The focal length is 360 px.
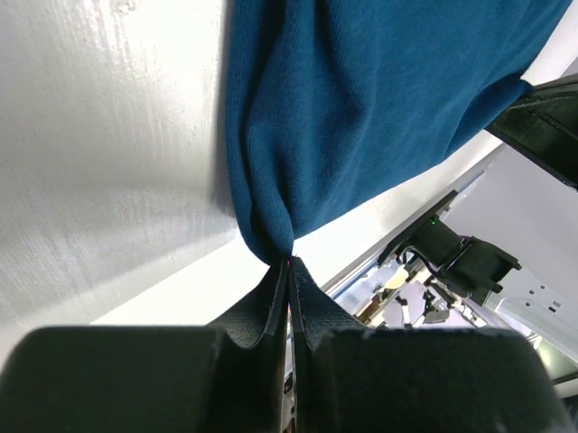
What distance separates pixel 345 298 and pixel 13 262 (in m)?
0.528

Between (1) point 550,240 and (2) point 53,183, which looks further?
(1) point 550,240

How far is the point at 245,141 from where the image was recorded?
0.105 metres

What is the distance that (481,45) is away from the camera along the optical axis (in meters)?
0.150

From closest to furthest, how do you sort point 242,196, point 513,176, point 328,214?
point 242,196 < point 328,214 < point 513,176

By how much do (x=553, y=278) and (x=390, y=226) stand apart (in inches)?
23.09

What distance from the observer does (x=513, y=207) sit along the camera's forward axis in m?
0.767

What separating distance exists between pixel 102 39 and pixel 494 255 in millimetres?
574

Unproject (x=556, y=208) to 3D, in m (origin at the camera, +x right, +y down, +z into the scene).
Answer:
(0.538, -0.027, 0.708)

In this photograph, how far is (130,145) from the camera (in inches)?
3.09

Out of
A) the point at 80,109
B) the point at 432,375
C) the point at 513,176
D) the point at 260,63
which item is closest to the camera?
the point at 432,375

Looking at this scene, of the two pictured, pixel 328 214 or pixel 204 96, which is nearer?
pixel 204 96

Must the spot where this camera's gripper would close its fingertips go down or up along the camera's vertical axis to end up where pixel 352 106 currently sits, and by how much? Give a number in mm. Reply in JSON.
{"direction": "up", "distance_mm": 54}

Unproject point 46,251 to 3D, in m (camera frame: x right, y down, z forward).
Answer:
(-0.058, 0.007, 0.083)

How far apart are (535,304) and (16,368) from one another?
572mm

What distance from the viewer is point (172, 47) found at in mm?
69

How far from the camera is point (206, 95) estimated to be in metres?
0.083

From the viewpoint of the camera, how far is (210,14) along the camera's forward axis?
0.070 m

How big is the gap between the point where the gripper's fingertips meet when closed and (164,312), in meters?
0.058

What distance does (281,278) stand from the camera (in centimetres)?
11.4

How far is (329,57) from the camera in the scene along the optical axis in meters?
0.098

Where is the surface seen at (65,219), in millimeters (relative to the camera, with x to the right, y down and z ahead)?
(-52, -1, 81)

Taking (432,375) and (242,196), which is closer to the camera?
(432,375)

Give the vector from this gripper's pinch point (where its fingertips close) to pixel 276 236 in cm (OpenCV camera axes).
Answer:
(-0.4, -1.2, -1.4)

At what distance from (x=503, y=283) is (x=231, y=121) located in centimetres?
52.1

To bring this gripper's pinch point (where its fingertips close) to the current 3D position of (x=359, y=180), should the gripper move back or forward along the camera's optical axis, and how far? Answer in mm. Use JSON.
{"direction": "forward", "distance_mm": 33}
